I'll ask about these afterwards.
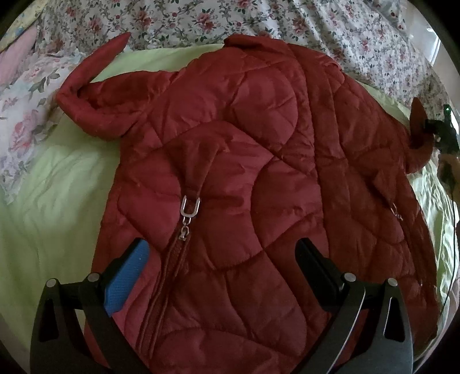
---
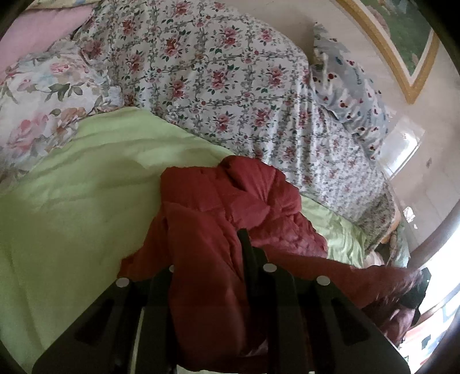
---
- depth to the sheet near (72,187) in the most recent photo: 23.1 centimetres
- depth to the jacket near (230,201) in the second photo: 27.8 centimetres
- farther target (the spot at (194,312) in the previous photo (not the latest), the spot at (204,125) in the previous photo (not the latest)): the spot at (204,125) in the previous photo (not the latest)
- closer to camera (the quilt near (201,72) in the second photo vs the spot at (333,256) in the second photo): the quilt near (201,72) in the second photo
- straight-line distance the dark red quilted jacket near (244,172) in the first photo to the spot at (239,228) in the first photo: 5.8 centimetres
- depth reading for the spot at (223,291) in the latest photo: 6.8 centimetres
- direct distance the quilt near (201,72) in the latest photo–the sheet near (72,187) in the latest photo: 36.6 centimetres
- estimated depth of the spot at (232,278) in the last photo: 7.7 centimetres
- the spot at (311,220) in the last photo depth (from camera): 56.1 centimetres
